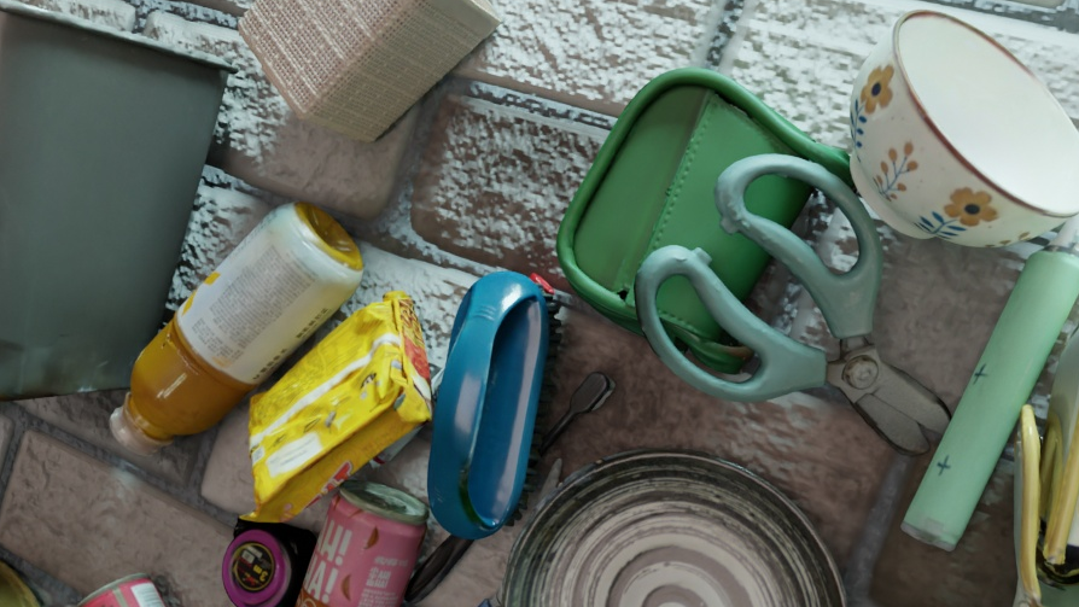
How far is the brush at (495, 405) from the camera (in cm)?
58.0
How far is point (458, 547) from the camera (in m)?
0.614
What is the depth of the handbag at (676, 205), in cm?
55.9
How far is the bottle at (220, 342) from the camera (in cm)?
67.1
